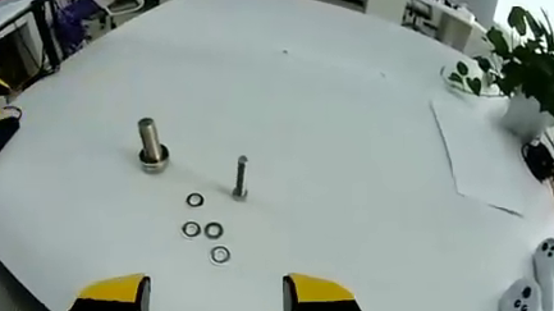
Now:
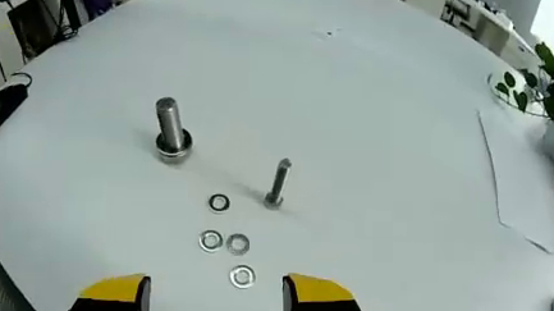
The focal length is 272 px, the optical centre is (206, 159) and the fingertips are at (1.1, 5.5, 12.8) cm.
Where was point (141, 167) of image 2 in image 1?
[125, 179]
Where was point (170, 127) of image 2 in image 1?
[150, 142]
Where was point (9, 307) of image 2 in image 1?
[13, 308]
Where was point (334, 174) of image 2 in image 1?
[294, 169]
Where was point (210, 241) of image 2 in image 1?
[190, 230]
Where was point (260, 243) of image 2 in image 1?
[233, 229]
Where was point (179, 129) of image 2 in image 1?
[158, 144]
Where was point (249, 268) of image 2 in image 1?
[225, 248]
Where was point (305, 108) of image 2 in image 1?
[265, 117]
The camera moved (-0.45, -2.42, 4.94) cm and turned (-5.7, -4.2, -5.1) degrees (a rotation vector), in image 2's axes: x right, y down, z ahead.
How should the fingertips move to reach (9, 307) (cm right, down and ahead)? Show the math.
Match in image 1: (13, 308)
Lens distortion: too large to triangulate
Depth ≈ 19.4 cm
Right of the camera ≈ -20.5 cm
Down from the camera ≈ 15.5 cm
Offset = (right, down, depth) − fingertips = (-20.5, 15.5, 19.4) − (1.1, 5.5, 12.8) = (-21.6, 10.0, 6.6) cm
Would the fingertips close on that exact spot? no
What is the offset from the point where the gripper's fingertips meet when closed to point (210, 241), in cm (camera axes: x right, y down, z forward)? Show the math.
Match in image 1: (190, 230)
Lens distortion: small
Without the rotation = (190, 230) rotated by (5.7, 4.2, 5.1) degrees = (205, 201)
Parallax in y = 201 − 241 = -40 px
Pixels from centre = 201 − 159 = 42 px
Depth = (focal length × move down − pixels from centre × move ahead) / parallax = (272 × (-2.42) − 42 × 4.94) / (-40) = (-658.24 − 207.48) / (-40) = -865.72 / (-40) = 21.6 cm
Right of the camera ≈ 0.3 cm
Down from the camera ≈ 6.7 cm
Offset = (right, down, depth) − fingertips = (0.3, 6.7, 21.6) − (1.1, 5.5, 12.8) = (-0.8, 1.2, 8.8) cm
Would the fingertips close on that exact spot? no
